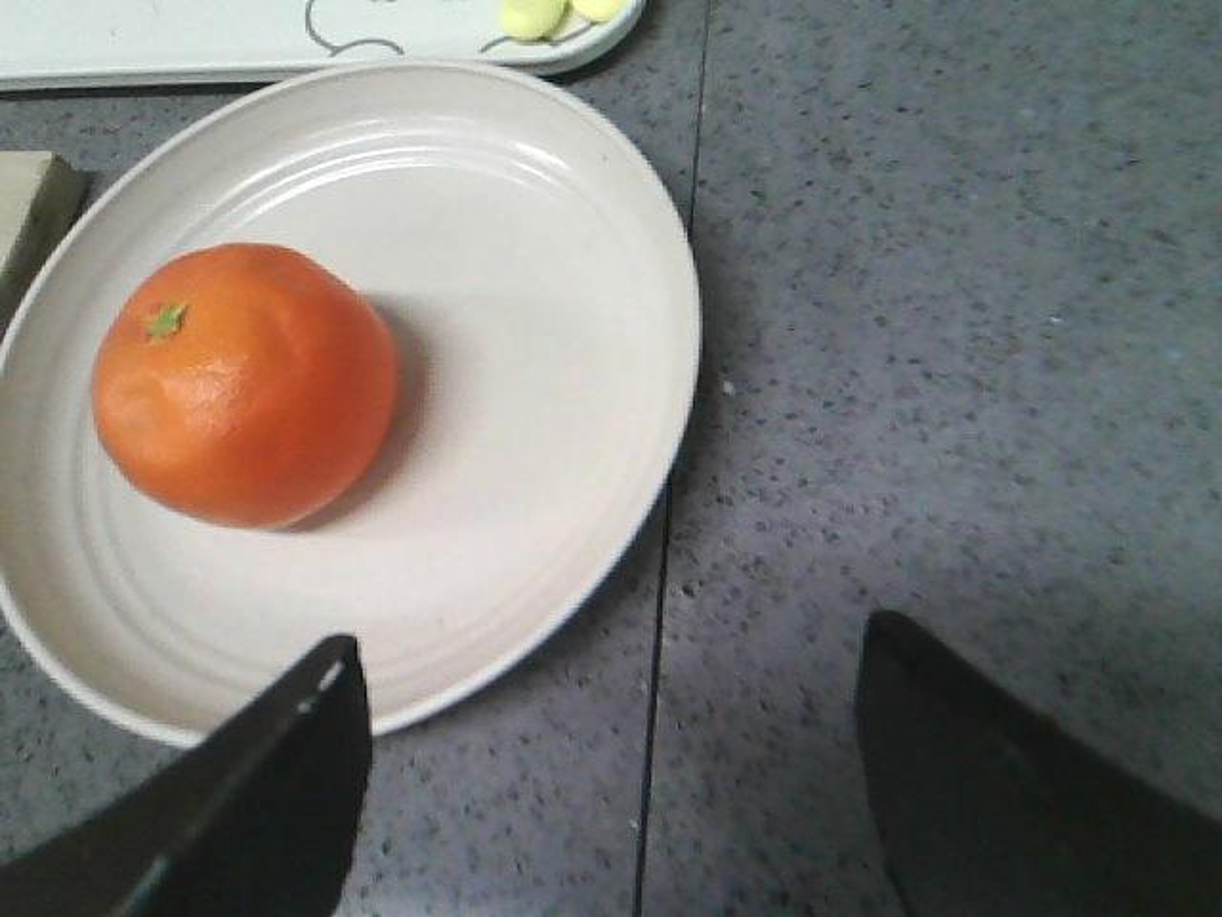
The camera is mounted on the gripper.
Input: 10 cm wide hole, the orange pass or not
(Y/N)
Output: Y.
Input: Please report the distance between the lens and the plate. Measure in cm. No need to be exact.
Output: Along the camera's viewing axis, the plate is 26 cm out.
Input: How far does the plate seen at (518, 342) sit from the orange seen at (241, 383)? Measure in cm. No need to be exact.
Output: In the real scene, the orange and the plate are separated by 8 cm, point to point.
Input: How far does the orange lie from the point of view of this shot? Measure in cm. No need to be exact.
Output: In this image, the depth of the orange is roughly 21 cm.
